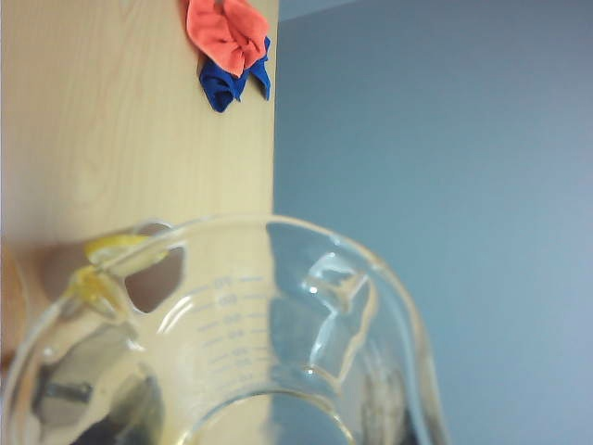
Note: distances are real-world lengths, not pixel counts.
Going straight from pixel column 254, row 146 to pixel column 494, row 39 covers 5.2 feet.
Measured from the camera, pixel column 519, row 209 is 5.0 feet away.
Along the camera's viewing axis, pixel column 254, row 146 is 2.4 feet out.
